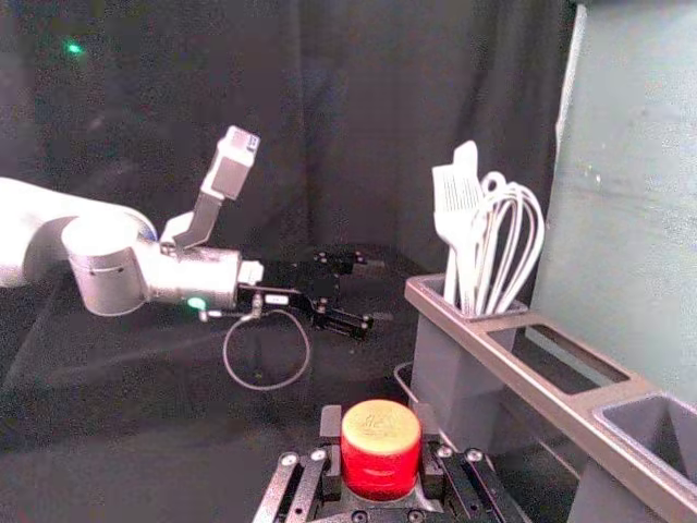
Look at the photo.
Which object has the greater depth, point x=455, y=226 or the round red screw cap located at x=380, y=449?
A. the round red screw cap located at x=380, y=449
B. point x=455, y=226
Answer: B
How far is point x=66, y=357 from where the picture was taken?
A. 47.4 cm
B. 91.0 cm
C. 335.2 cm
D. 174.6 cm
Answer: A
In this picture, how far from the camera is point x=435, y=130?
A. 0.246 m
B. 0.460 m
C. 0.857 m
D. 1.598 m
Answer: C
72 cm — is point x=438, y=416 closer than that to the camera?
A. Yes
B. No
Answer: A
